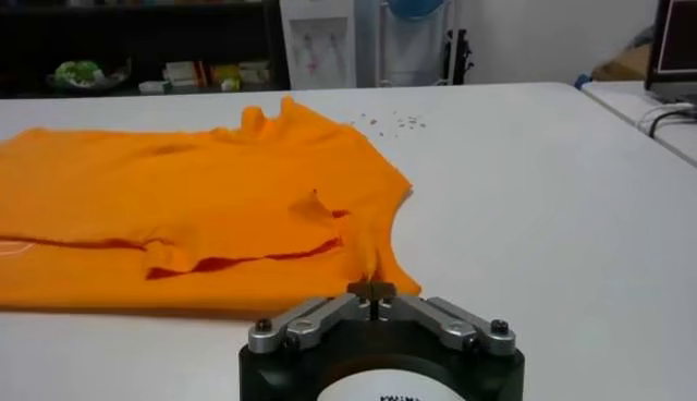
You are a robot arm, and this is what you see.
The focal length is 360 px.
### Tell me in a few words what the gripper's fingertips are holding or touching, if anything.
Apparently the edge of an orange garment

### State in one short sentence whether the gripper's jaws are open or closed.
The gripper's jaws look closed.

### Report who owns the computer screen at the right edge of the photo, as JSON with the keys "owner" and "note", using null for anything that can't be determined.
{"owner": null, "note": "The photo doesn't show who owns the screen."}

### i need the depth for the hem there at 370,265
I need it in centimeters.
26.7 cm

